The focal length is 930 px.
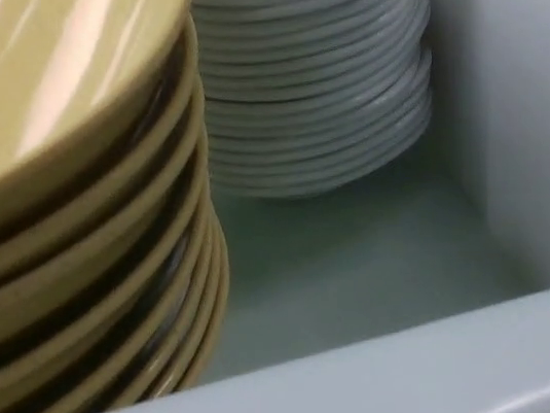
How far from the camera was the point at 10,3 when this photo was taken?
0.30 m

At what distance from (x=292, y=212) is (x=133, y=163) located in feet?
0.81

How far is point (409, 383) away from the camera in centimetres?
17.6

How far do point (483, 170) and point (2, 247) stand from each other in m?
0.28

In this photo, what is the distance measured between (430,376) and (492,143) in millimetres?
238

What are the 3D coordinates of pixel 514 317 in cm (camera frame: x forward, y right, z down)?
(18.6, 4.9, 2.3)

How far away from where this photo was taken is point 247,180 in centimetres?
40.4

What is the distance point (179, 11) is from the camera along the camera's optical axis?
0.22 meters

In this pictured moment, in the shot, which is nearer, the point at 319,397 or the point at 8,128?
the point at 319,397

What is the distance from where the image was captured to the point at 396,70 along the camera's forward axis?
398 mm

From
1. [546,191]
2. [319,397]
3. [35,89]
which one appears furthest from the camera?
[546,191]

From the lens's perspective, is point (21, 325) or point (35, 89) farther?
point (35, 89)

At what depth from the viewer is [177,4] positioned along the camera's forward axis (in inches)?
8.90

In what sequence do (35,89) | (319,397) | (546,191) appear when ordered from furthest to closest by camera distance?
(546,191) > (35,89) > (319,397)

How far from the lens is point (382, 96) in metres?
0.39

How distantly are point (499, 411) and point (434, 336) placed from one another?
0.066 feet

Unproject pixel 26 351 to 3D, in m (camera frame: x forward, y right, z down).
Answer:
(0.200, -0.053, 0.031)

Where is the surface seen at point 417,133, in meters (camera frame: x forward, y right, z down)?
(0.426, 0.066, -0.033)

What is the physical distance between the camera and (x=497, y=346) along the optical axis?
181 millimetres

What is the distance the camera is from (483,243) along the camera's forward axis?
0.41m

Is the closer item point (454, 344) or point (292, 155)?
point (454, 344)

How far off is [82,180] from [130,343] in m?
0.05
